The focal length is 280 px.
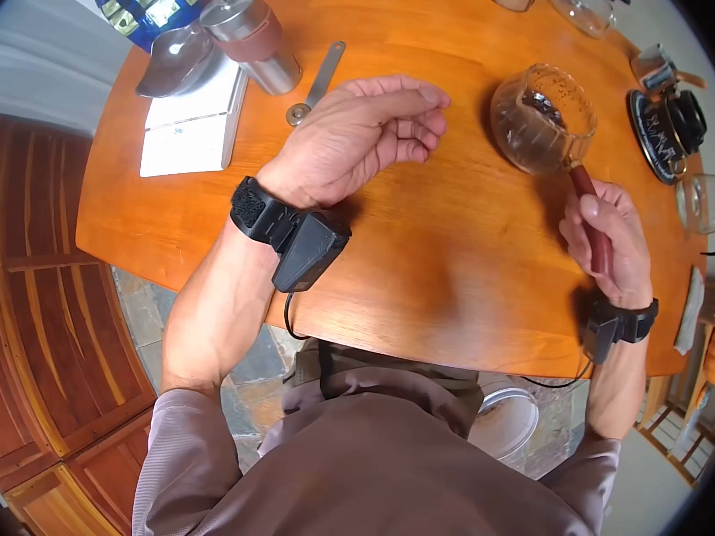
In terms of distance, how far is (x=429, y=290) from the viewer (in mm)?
237

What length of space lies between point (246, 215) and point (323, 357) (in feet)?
1.09

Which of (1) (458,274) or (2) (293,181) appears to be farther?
(1) (458,274)

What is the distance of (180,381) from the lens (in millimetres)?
204

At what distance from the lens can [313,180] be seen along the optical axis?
7.04 inches

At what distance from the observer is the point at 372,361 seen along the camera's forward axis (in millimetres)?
405

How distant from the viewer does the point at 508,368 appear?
9.23 inches

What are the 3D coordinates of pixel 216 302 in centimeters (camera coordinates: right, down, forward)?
(-11.3, 2.8, 19.9)

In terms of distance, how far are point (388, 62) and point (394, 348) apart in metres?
0.28

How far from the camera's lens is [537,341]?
22.7cm

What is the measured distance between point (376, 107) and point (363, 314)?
0.563ft

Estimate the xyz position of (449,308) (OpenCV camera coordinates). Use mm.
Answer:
(83, 37, 237)

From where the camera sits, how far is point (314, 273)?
19.8cm

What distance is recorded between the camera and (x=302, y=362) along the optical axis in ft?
1.49

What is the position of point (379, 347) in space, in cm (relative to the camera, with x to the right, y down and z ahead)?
(2.1, 7.3, 24.7)

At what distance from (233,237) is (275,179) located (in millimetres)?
55

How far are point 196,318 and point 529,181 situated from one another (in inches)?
12.81

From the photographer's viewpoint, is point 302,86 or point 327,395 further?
point 327,395

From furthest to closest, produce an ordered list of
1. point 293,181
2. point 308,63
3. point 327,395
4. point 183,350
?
1. point 327,395
2. point 308,63
3. point 183,350
4. point 293,181

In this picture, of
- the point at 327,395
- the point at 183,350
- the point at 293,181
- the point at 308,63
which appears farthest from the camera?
the point at 327,395

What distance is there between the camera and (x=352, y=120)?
15.5 centimetres

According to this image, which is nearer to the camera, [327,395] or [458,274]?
[458,274]

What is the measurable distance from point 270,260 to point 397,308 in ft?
0.38
